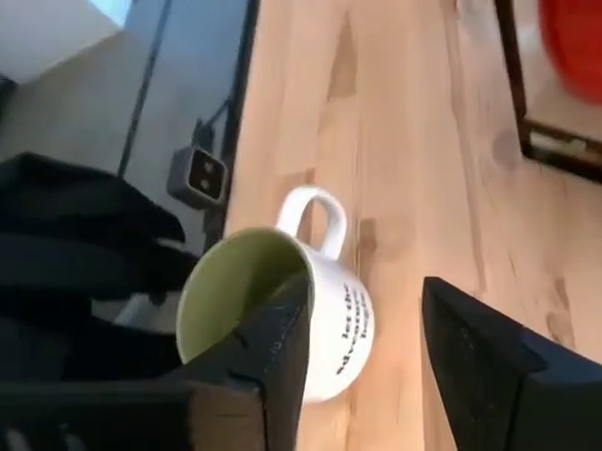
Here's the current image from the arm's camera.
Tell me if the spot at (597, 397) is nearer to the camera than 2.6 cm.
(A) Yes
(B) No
B
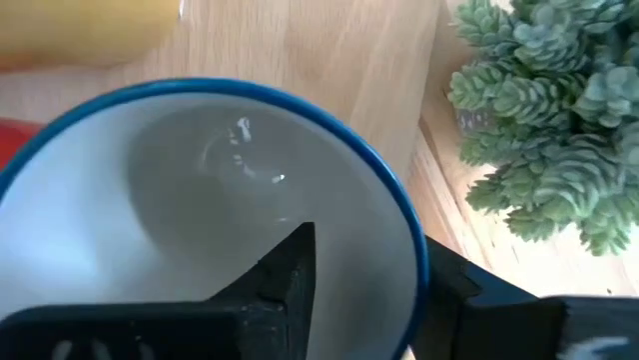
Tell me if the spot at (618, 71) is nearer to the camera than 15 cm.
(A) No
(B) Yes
B
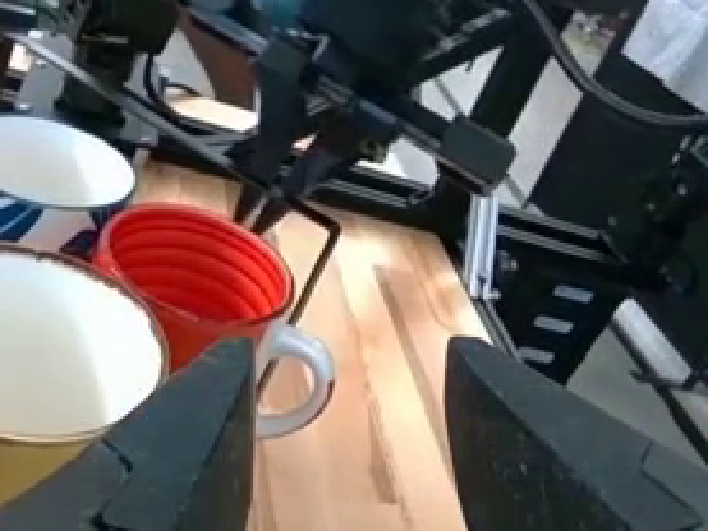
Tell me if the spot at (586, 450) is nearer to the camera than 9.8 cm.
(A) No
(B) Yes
B
